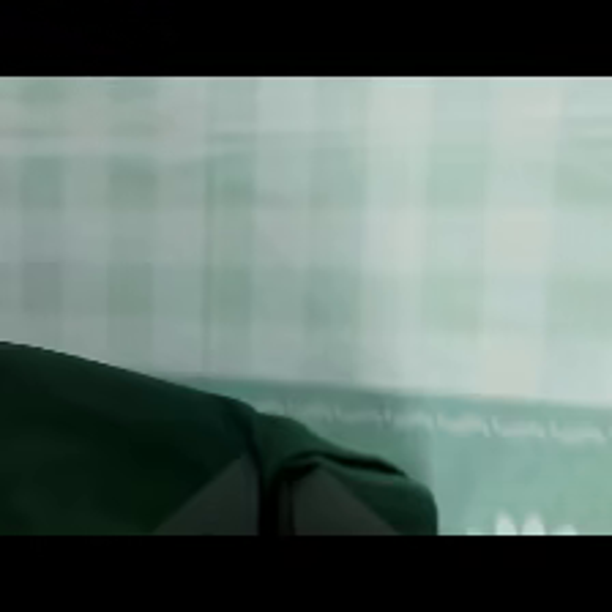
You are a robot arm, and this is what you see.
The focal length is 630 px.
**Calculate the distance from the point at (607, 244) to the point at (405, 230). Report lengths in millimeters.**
120 mm

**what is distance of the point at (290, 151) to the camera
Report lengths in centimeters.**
43.0 cm

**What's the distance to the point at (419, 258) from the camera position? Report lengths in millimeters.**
411 mm

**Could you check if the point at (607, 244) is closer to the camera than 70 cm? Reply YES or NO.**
YES

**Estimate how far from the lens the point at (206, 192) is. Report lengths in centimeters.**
44.7 cm

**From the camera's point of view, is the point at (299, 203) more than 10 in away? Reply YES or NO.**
YES

